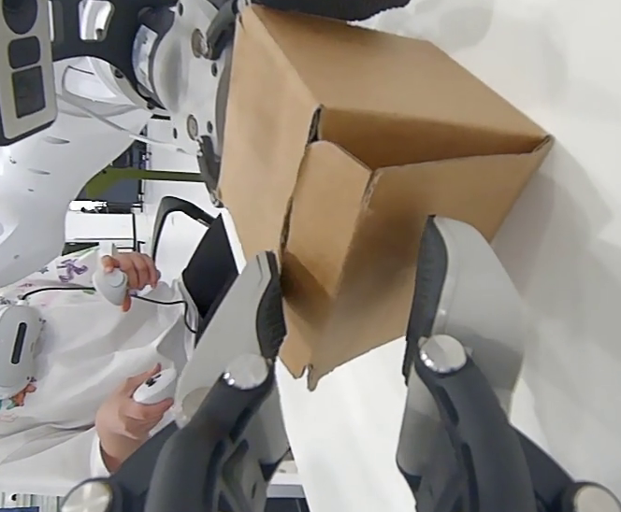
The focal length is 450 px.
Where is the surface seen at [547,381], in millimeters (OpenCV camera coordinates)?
(75, 40, 134)

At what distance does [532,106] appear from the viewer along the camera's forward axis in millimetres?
133

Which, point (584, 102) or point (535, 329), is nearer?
point (584, 102)

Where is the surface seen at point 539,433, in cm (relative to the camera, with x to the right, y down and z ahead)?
(7.5, 5.9, 13.8)

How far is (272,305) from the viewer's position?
11.5 centimetres

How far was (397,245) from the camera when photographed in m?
0.118

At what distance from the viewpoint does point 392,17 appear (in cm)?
20.7

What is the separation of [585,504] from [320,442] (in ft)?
0.988

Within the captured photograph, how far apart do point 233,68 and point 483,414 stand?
137 millimetres

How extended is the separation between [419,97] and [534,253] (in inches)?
2.45

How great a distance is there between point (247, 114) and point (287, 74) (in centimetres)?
3.0

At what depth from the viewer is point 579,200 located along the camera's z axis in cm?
11.9

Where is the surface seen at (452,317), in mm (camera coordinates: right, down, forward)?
(30, 12, 92)

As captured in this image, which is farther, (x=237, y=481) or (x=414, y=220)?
(x=414, y=220)

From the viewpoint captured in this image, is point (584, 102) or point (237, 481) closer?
point (237, 481)

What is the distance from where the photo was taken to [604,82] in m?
0.110

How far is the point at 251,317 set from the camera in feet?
0.347

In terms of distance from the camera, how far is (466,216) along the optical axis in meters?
0.129

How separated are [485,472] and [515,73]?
12.7 cm

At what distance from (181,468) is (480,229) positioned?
0.364 ft

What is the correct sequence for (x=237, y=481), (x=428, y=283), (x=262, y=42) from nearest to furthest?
(x=237, y=481)
(x=428, y=283)
(x=262, y=42)

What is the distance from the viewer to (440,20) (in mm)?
174

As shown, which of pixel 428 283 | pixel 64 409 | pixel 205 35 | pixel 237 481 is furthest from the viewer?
pixel 64 409
